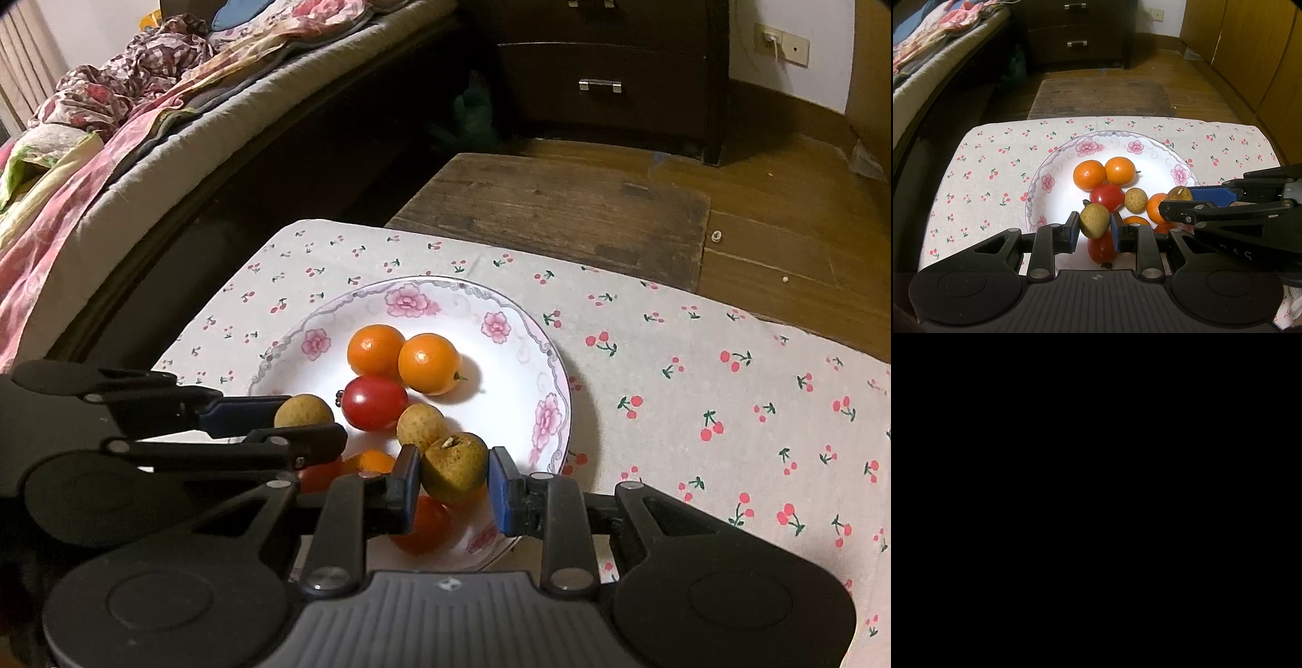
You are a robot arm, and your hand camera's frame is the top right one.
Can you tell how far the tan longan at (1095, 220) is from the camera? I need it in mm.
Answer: The camera is 144mm from the tan longan at (1095, 220).
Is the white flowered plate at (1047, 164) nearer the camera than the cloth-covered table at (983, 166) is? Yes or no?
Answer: Yes
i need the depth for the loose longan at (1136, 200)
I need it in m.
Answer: Estimated at 0.19m.
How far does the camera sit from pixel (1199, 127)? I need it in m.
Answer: Depth: 0.28m.
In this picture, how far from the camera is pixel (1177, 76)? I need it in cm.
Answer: Around 90cm.
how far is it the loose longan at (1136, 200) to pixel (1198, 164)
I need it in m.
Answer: Best guess: 0.13m.
